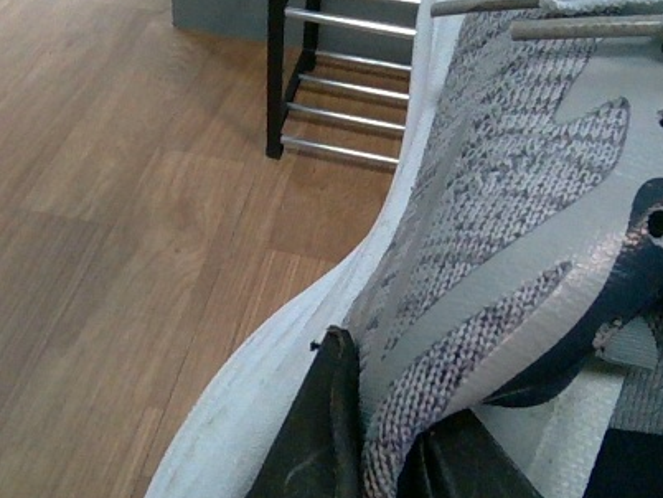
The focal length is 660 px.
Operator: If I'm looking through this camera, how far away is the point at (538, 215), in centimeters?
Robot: 7.3 cm.
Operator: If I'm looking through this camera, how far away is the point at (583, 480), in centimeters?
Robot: 9.9 cm.
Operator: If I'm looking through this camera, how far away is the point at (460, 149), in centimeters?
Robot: 8.7 cm.
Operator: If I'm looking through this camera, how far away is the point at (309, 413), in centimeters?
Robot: 7.7 cm.
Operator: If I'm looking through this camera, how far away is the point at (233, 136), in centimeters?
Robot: 83.4 cm.
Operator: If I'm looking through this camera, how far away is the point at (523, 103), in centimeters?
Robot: 8.3 cm.
